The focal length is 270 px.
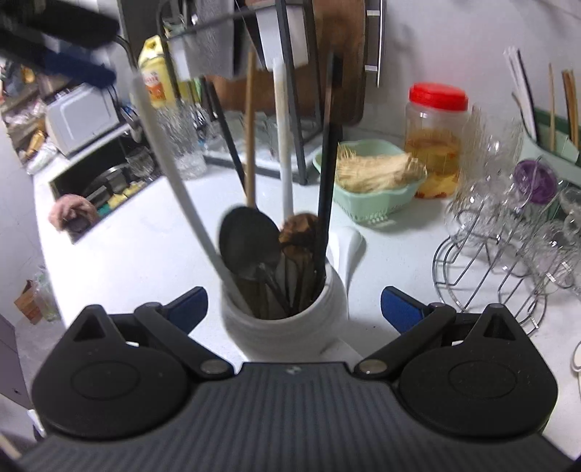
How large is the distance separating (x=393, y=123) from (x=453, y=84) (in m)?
0.14

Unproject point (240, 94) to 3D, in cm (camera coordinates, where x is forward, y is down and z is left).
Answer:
(51.8, -27.5, 11.5)

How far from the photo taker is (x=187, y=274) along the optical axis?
0.33 metres

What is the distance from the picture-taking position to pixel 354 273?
301 millimetres

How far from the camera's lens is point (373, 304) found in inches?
10.54

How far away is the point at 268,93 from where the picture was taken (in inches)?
18.81

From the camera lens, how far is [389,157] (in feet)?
1.05

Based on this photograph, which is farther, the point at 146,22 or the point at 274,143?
the point at 146,22

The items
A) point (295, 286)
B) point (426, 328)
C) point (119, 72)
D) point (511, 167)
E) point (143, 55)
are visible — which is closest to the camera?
point (426, 328)

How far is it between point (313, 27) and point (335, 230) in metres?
0.31

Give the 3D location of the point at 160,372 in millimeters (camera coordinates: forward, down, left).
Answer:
(49, 34, 31)

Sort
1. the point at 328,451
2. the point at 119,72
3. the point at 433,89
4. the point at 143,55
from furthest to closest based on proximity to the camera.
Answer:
the point at 119,72 → the point at 143,55 → the point at 433,89 → the point at 328,451

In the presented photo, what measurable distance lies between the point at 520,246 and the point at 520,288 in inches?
2.23

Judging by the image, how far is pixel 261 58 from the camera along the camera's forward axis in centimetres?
36.2

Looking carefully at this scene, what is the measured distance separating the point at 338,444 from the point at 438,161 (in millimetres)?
392

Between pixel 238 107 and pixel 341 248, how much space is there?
40.3cm

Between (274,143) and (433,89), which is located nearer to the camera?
(433,89)

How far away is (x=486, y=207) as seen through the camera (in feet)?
0.76

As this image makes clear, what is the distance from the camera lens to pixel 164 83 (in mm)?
750

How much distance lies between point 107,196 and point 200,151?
0.39 metres

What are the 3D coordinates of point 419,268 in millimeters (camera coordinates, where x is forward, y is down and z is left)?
(292, 54, -150)

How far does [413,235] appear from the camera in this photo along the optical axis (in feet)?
1.09

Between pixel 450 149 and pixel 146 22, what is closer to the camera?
pixel 450 149
